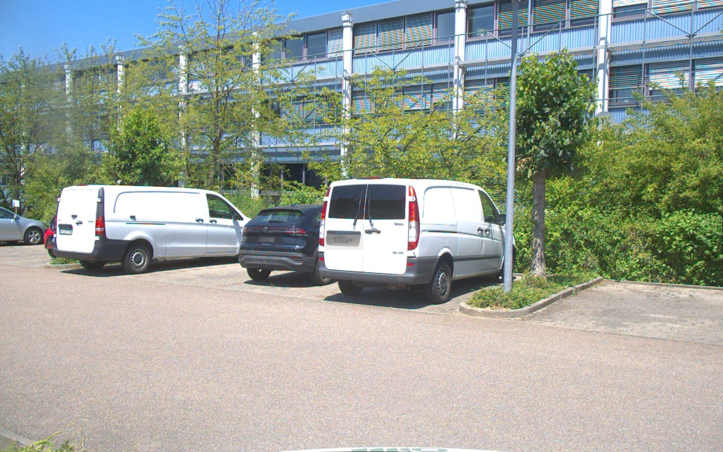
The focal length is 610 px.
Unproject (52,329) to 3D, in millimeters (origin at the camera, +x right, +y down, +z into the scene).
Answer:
(-4052, 1306, 7812)

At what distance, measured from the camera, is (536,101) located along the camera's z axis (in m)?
9.91

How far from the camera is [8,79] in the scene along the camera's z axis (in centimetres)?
3177

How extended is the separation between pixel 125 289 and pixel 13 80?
1029 inches

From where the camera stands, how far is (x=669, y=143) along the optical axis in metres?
13.0

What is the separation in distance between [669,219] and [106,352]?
34.2ft

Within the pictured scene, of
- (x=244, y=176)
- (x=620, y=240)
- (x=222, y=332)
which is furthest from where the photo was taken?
(x=244, y=176)

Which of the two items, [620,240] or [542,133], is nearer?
[542,133]

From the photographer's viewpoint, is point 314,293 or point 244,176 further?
point 244,176

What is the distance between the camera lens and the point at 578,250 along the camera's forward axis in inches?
518

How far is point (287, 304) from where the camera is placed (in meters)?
9.52

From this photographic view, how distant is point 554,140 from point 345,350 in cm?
509

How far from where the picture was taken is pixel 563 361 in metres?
6.11

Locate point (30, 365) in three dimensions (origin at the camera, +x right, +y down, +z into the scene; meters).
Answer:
(-3.37, 1.37, 6.08)

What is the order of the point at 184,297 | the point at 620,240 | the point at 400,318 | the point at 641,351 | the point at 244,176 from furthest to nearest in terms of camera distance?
1. the point at 244,176
2. the point at 620,240
3. the point at 184,297
4. the point at 400,318
5. the point at 641,351

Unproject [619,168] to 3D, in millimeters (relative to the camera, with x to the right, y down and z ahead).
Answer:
(5372, -1083, 12967)

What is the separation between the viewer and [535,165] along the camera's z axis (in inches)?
399

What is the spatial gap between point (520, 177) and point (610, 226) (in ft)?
11.4

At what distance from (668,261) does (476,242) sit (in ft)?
14.2

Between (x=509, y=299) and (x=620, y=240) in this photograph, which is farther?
(x=620, y=240)

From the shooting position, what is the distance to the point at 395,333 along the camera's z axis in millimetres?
7366

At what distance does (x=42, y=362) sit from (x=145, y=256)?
762cm

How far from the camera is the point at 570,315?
8517 mm
